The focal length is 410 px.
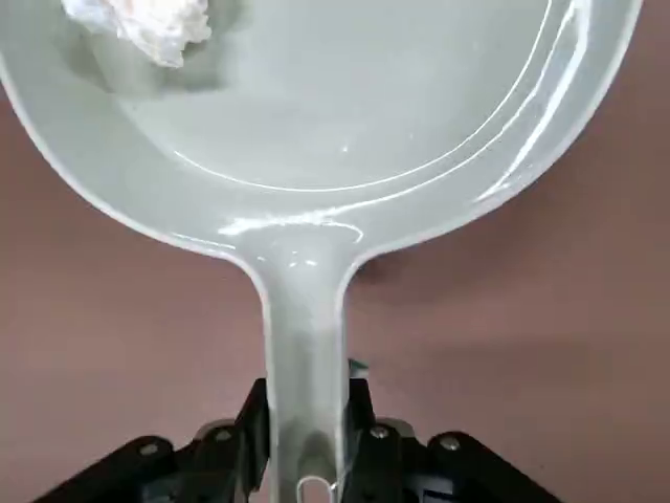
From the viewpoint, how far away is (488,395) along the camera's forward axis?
0.901 ft

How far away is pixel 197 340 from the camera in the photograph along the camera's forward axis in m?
0.27

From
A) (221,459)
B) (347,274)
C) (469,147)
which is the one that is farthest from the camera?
(469,147)

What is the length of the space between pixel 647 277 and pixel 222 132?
0.26 meters

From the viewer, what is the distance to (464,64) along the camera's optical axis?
16.7cm

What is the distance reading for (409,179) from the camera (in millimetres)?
174

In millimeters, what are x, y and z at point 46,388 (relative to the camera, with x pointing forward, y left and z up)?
(285, 205, -96)

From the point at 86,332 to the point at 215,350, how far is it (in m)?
0.09

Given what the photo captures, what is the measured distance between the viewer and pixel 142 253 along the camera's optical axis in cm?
25.5

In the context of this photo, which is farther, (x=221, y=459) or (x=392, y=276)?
(x=392, y=276)

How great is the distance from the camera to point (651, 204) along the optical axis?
0.24m

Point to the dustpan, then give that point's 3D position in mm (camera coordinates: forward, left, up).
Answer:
[335,105], at (176, 0, 64)

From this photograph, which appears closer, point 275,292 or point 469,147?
point 275,292

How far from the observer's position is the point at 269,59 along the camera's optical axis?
6.86 inches

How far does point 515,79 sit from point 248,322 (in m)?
0.20

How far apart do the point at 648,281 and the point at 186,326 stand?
29.6cm

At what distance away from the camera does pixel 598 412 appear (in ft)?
0.90

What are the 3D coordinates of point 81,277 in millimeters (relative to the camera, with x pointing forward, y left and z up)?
(262, 166, -15)
